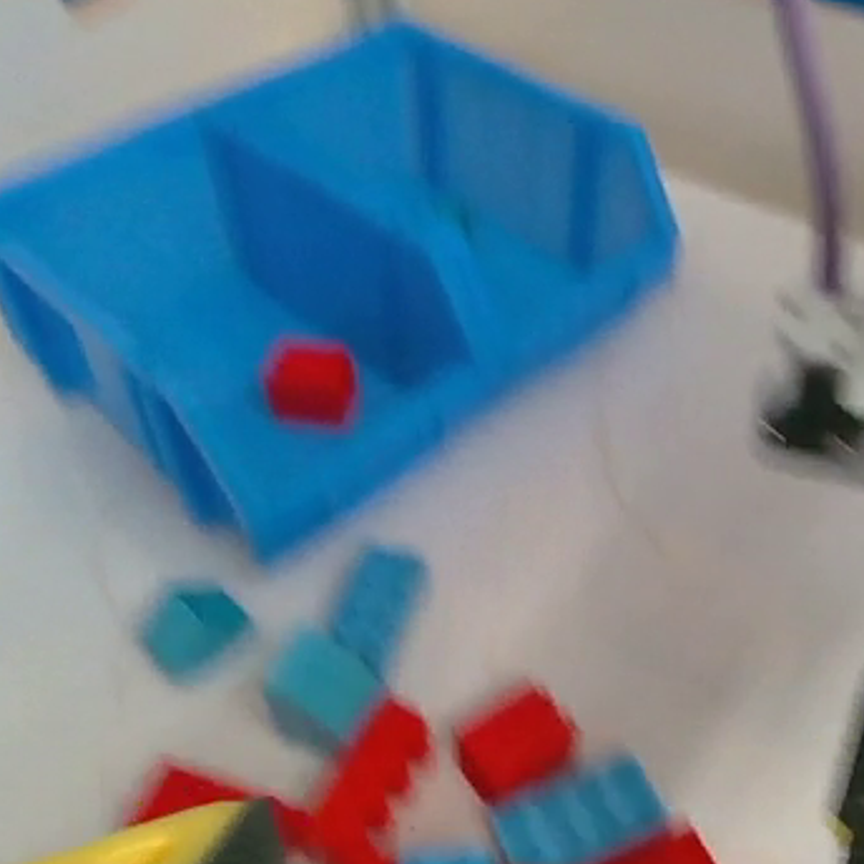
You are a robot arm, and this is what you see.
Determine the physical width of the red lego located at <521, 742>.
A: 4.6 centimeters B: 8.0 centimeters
A
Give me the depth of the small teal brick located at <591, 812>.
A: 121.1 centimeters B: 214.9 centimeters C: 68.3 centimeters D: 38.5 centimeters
D
